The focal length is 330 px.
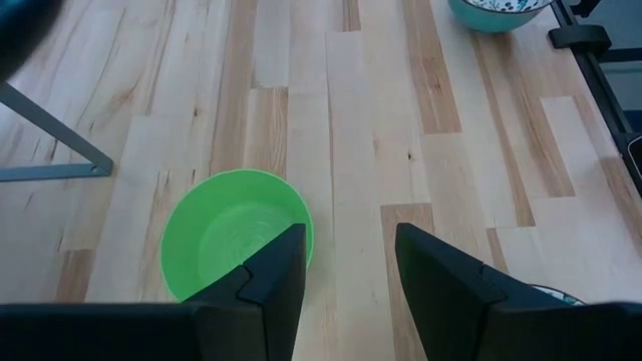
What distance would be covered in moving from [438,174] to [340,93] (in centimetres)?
13.6

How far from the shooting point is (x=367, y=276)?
0.274 meters

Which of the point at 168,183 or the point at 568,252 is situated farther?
the point at 168,183

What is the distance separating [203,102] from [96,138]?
0.120m

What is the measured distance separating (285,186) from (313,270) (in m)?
0.077

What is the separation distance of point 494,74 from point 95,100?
452 mm

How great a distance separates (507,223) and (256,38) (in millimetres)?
344

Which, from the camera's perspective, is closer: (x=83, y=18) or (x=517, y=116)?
(x=517, y=116)

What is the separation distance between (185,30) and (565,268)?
1.590 feet

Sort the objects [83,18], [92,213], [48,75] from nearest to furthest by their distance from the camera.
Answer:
[92,213] → [48,75] → [83,18]

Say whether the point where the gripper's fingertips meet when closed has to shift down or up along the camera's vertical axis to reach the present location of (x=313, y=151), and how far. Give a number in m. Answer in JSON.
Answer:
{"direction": "up", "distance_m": 0.051}

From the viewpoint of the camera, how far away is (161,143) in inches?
13.49

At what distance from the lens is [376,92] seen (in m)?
0.354

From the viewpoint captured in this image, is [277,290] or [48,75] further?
[48,75]

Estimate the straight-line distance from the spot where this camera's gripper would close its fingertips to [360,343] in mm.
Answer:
180

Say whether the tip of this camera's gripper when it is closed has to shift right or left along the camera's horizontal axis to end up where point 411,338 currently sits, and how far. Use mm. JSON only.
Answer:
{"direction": "right", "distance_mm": 59}

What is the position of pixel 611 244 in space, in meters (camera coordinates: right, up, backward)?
(0.245, -0.051, -0.273)

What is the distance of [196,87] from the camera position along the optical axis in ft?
1.219

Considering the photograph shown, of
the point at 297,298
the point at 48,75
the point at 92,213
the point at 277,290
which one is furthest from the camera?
the point at 48,75

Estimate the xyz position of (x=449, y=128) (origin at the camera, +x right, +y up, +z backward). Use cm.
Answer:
(12.9, 5.6, -32.9)

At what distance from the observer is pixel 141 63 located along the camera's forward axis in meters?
0.393

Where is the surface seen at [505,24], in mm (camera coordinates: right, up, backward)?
(187, 164, -331)

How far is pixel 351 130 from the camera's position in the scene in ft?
1.100

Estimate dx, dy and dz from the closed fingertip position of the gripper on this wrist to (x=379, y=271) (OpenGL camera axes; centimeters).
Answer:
(3.8, -5.5, -16.6)

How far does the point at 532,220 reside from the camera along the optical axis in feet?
0.937

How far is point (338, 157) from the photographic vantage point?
1.060 feet

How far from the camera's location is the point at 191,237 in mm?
278
